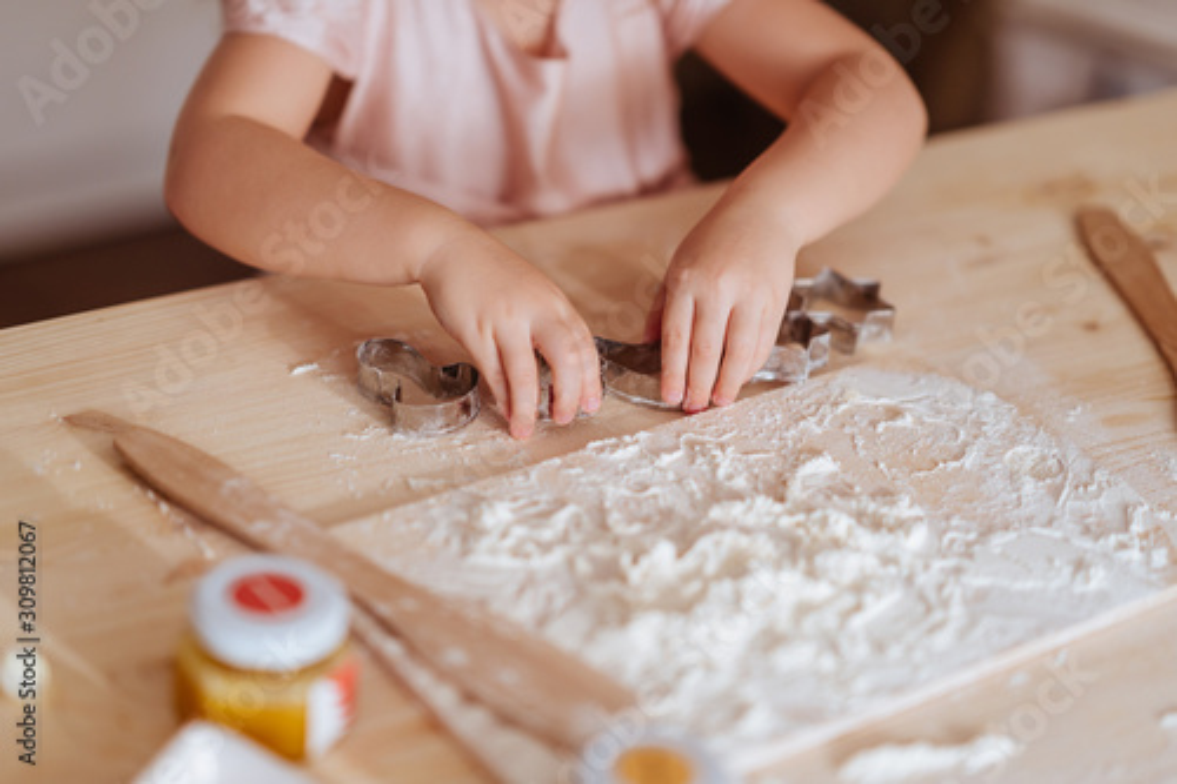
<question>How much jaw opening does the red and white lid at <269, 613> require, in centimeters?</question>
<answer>Around 5.5 centimeters.</answer>
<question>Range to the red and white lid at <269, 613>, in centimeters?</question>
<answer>Around 65.8 centimeters.</answer>
